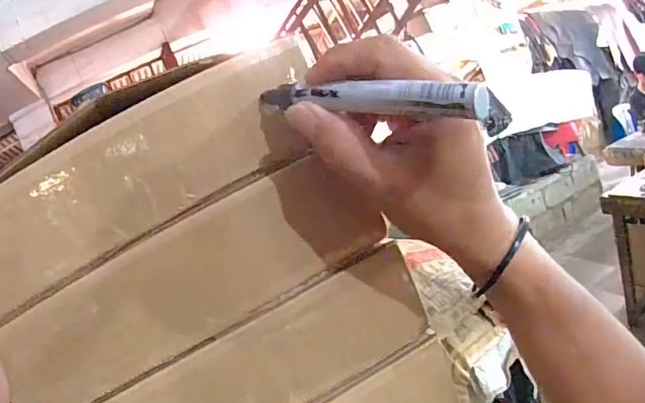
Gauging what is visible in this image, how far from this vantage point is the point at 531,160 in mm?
4657

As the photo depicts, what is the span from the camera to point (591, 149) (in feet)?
19.447

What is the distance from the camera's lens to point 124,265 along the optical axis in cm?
25.7

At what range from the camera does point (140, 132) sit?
0.259 metres

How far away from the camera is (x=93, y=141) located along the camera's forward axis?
0.251 m

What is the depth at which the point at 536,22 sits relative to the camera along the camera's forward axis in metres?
5.224

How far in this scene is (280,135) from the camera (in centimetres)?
28.2
